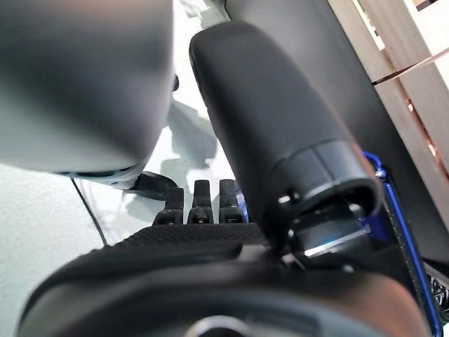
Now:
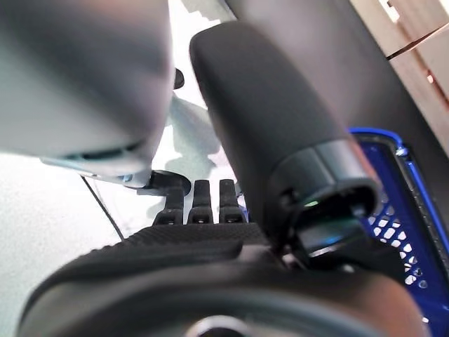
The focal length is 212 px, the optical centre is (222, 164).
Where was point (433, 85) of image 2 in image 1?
[413, 113]
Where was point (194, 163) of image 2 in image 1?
[183, 166]
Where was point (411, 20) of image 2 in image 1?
[396, 51]
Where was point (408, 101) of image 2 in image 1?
[390, 126]
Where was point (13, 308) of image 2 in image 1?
out of view
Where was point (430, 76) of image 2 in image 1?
[410, 105]
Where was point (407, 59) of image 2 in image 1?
[391, 87]
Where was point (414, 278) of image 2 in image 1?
hidden
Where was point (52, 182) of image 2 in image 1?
[37, 177]
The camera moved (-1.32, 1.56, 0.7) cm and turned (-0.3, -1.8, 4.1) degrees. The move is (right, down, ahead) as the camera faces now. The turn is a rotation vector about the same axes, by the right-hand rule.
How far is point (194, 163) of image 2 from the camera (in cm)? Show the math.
In image 1: (183, 166)
Lens distortion: small
With the camera's turn undone = (183, 166) rotated by (0.3, 1.8, -4.1) degrees = (190, 167)
Parallax in x = 190 - 194 = -4 px, too small to triangulate
Depth by eye ≈ 61.5 cm
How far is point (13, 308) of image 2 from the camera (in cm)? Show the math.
In image 1: out of view, so can't triangulate
Depth by eye ≈ 49.2 cm
